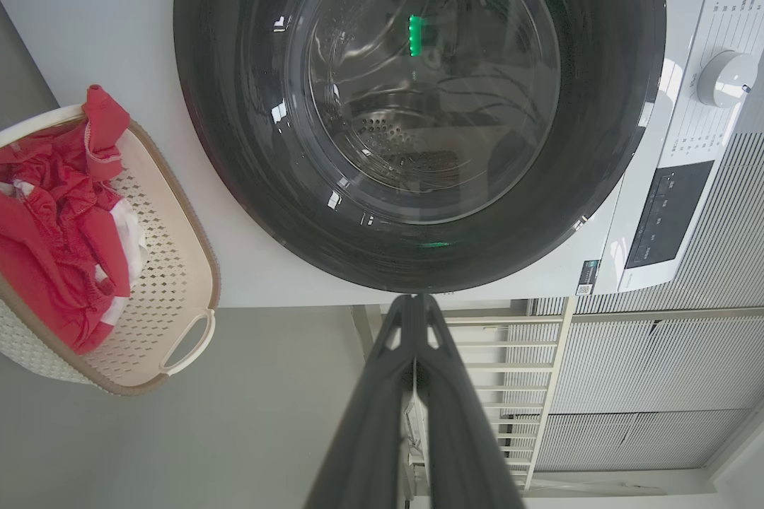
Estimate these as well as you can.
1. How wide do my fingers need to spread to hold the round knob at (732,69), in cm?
5.5 centimetres
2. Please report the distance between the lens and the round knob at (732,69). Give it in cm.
33.9 centimetres
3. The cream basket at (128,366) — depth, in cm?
40.8 centimetres
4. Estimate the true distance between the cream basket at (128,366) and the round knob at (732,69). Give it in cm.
76.0 centimetres
